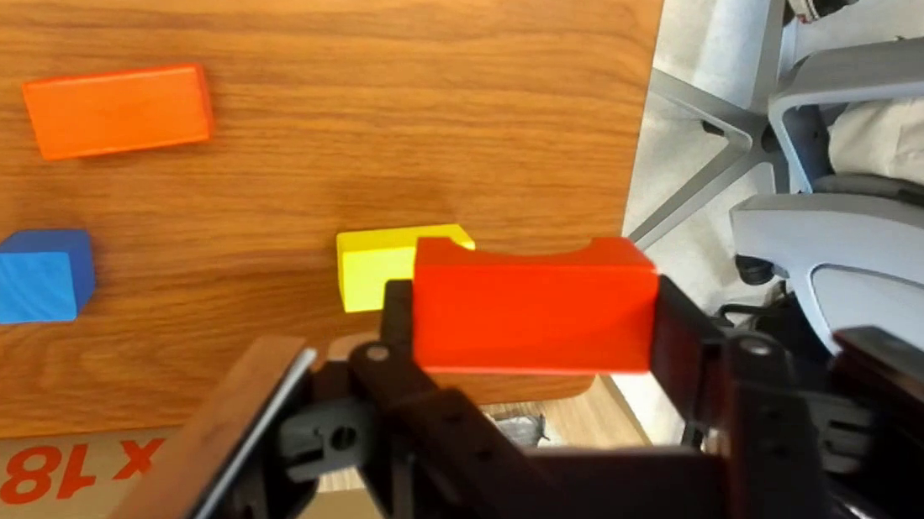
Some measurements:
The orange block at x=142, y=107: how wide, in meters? 0.03 meters
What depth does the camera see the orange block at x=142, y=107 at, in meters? 0.23 meters
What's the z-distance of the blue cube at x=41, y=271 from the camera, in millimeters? 240 millimeters
